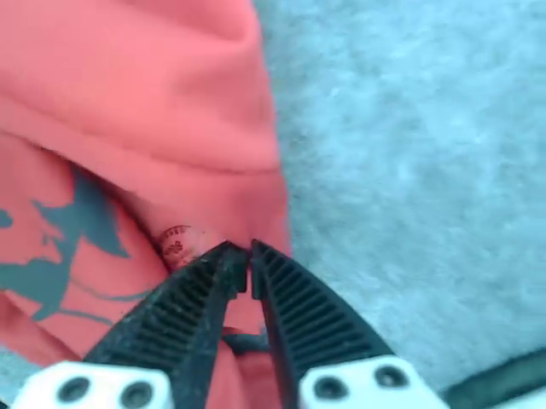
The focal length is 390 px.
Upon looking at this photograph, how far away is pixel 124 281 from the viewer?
0.13m

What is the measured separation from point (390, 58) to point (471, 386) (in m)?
0.17

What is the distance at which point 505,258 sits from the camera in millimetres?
161

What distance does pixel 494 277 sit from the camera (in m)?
0.17

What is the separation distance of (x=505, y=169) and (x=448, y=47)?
0.169 feet

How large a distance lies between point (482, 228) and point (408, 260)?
0.03 metres

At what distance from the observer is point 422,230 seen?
15.7cm

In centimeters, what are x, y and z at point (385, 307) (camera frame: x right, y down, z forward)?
(5.3, 4.9, 17.7)

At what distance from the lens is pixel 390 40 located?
0.12m

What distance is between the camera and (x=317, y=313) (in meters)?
0.10

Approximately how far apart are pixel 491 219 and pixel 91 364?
14.6 centimetres

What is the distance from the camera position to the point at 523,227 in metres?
0.15

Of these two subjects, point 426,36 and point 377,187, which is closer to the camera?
point 426,36

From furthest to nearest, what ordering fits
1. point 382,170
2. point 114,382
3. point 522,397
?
point 522,397
point 382,170
point 114,382

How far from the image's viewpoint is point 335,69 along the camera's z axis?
0.13 m

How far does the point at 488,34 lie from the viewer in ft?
0.40

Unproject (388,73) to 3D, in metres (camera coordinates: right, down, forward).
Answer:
(0.040, -0.041, 0.128)

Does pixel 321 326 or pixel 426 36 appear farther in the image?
pixel 426 36

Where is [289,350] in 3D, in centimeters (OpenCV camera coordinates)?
(0.5, 3.4, 8.7)

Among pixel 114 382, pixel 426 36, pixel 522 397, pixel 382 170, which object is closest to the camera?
pixel 114 382

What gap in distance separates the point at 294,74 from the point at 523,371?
6.86 inches

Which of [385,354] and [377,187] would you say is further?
[377,187]
